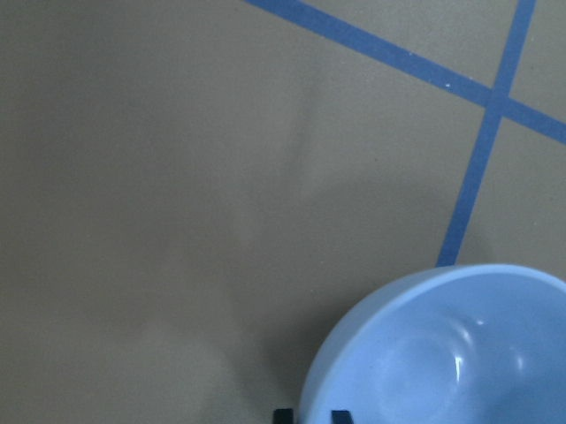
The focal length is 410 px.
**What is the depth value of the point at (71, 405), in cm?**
17.0

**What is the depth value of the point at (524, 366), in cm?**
19.0

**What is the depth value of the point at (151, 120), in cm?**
16.9

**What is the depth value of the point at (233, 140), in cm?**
17.7

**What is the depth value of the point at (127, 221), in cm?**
17.0

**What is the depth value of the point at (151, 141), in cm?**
17.0

